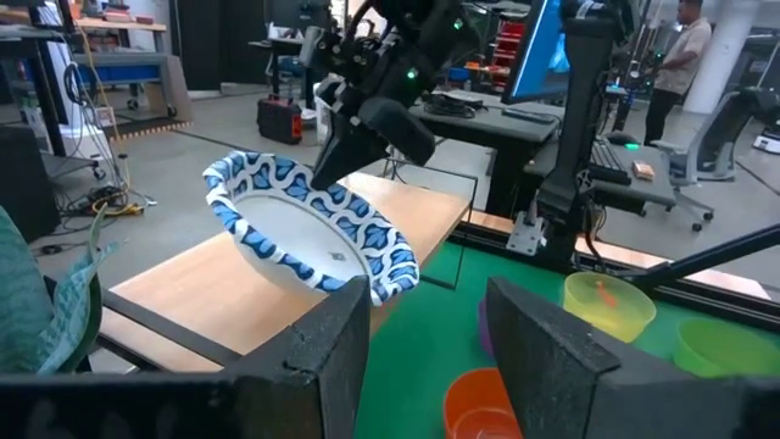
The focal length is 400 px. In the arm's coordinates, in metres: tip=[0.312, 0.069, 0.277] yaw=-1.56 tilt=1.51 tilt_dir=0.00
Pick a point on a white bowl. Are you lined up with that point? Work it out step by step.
White bowl: at (315, 238)
Spot straight below the gripper: below the image
Offset right in the image: about -0.071 m
Offset up in the image: about 0.227 m
Image right, in the arm's axes = (cos(yaw), sin(yaw)) = (cos(-1.56), sin(-1.56)) = (0.011, -1.000)
Image up, in the arm's axes = (-sin(yaw), cos(yaw)) = (1.000, 0.011)
Move = offset right * image right + offset up * image up = -0.071 * (0.011, -1.000) + 0.227 * (1.000, 0.011) = (0.226, 0.073) m
Target = tip + move = (0.312, 0.069) + (0.226, 0.073) = (0.538, 0.142) m
Distance to move = sqrt(0.226^2 + 0.073^2) = 0.237 m
Lined up (within 0.02 m)? 0.237 >= 0.02, so no
